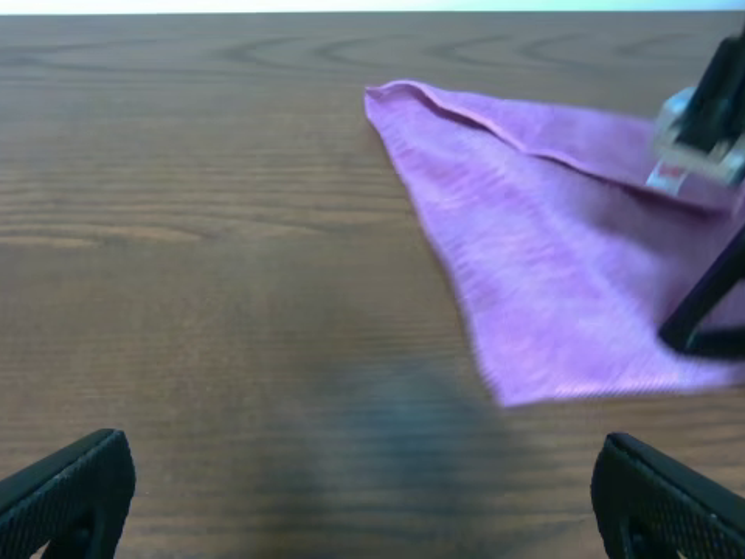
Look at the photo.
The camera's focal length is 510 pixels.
### gripper has to go right for the mauve cloth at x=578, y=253? (yes/no)
Yes

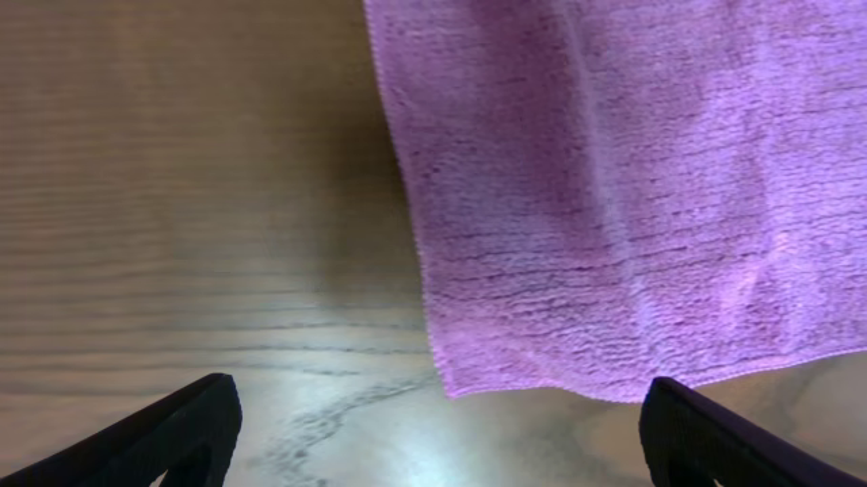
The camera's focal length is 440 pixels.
### gripper has to go right for the mauve cloth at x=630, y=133? (yes/no)
Yes

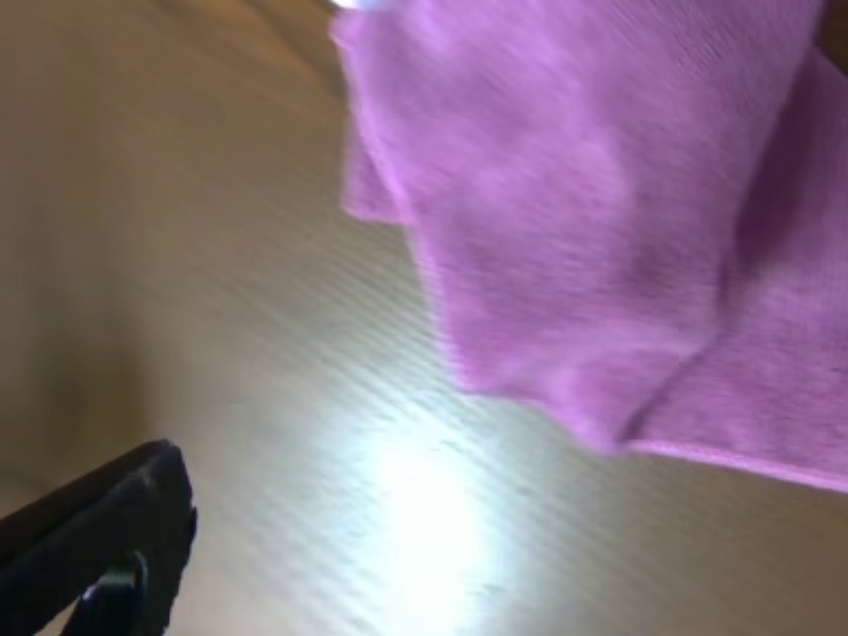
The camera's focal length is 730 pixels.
### gripper has to go right for the mauve cloth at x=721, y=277? (yes/no)
Yes

